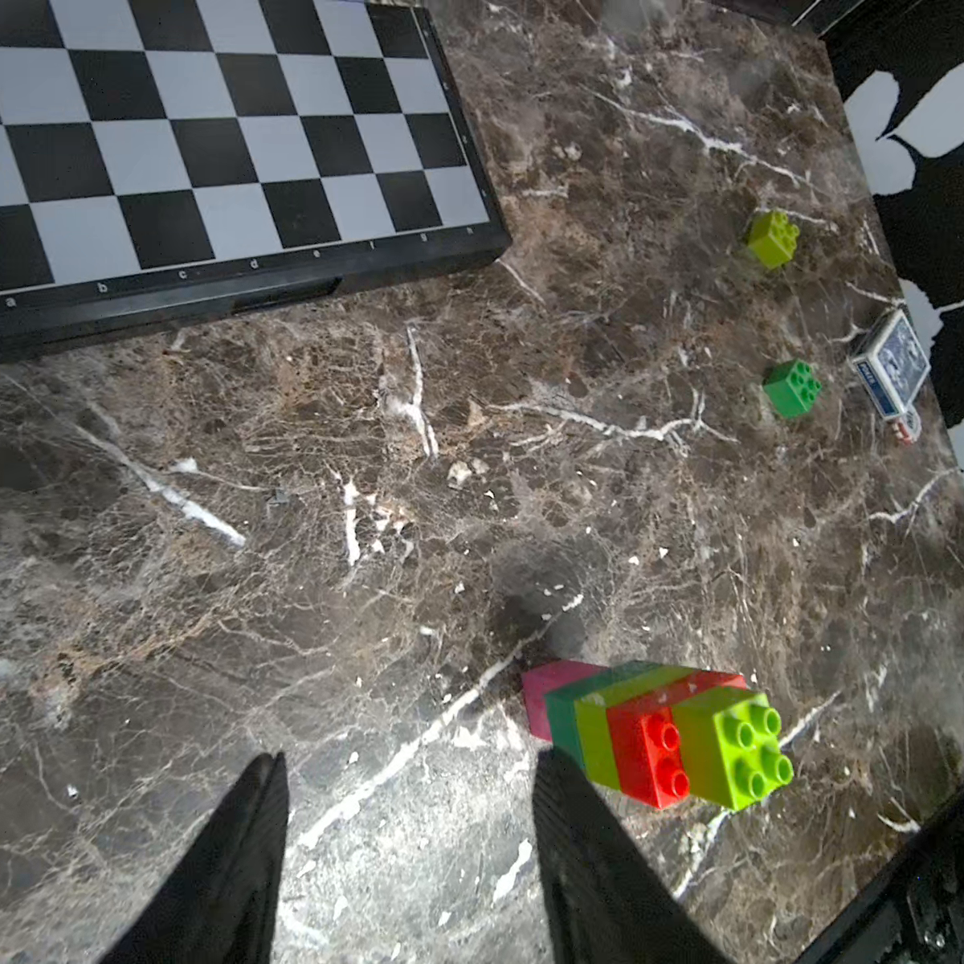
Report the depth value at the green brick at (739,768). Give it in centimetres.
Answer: 19.5
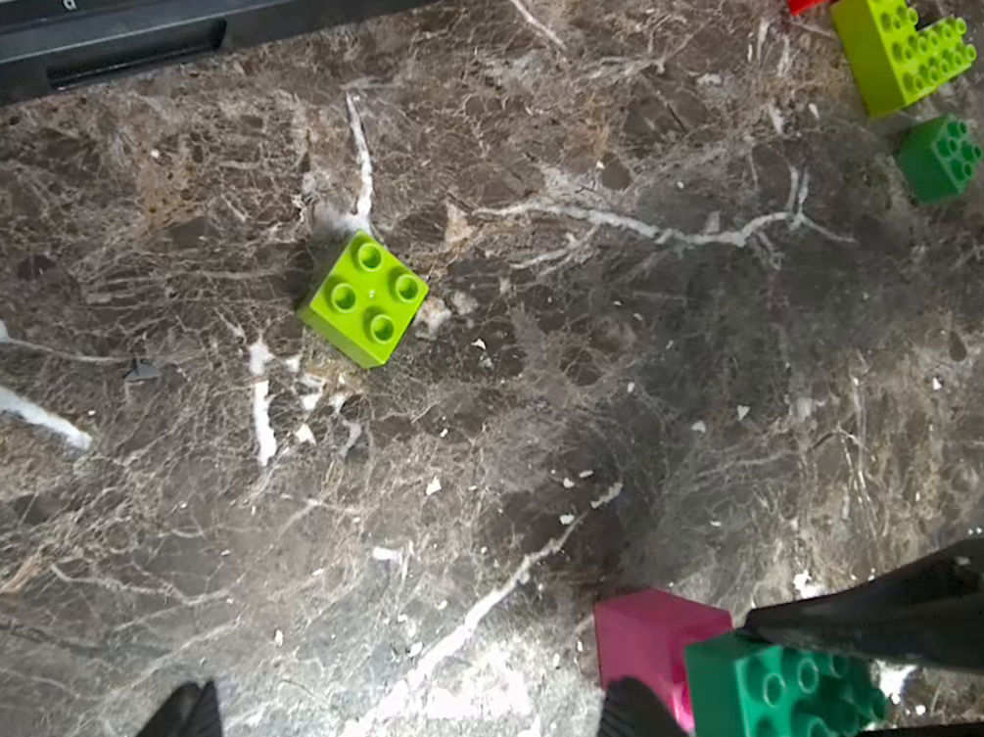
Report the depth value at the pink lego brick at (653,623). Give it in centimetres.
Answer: 23.2
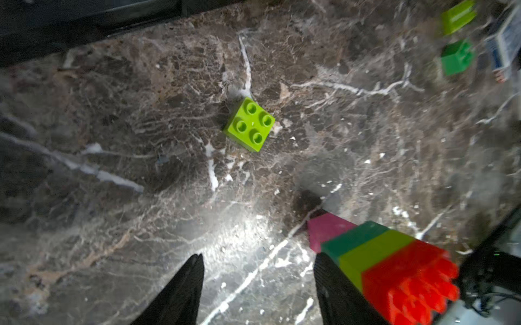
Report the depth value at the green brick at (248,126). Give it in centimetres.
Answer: 14.9
